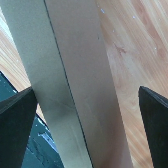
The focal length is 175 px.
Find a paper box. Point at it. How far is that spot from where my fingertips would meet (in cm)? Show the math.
Where the fingertips would meet: at (81, 90), depth: about 14.9 cm
Paper box: at (68, 62), depth: about 11.4 cm
Ahead = object depth - fingertip depth = 11.4 - 14.9 = -3.5 cm
Right of the fingertips: about -0.7 cm
Down from the fingertips: about -2.2 cm
Total distance = sqrt(ahead^2 + right^2 + down^2) = sqrt((-3.5)^2 + (-0.7)^2 + (-2.2)^2) = 4.2 cm
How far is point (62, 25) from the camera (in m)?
0.108
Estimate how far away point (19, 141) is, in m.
0.110
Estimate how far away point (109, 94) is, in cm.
13.9
